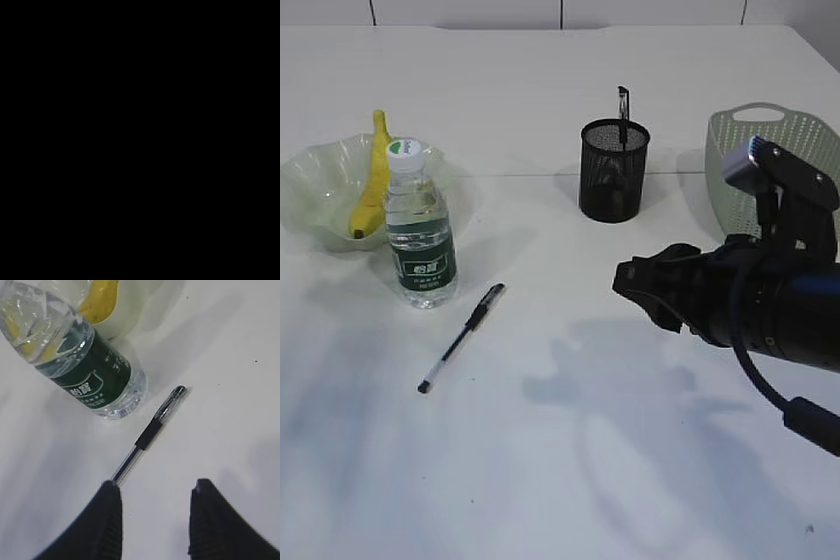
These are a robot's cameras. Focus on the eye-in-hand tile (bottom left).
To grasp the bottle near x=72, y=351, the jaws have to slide left.
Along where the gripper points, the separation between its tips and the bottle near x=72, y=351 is 201 mm.
